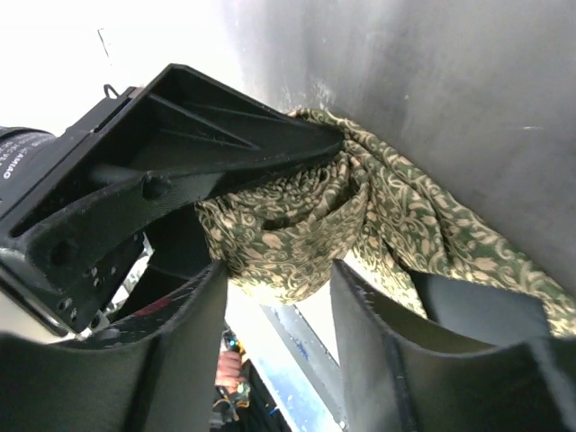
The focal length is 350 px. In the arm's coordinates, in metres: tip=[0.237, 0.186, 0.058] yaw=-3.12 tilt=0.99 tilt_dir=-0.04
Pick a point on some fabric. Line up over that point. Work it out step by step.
Fabric: pixel (366, 209)
Where the gripper would land: (279, 266)
Error right in the picture ≈ 0.006 m
Error up in the picture ≈ 0.018 m
Picture right, in the arm's axes = (cos(yaw), sin(yaw)) = (cos(-3.12), sin(-3.12)) = (-1.000, -0.022)
Picture up, in the arm's axes = (-sin(yaw), cos(yaw)) = (0.022, -1.000)
Move = error right × picture right + error up × picture up = 0.006 × (-1.000, -0.022) + 0.018 × (0.022, -1.000) = (-0.006, -0.018) m
Target = tip + move = (0.237, 0.186) + (-0.006, -0.018) = (0.231, 0.168) m
Distance to move = √((-0.006)² + (-0.018)²) = 0.019 m
Lined up to begin with (within 0.02 m)? 0.019 < 0.02, so yes
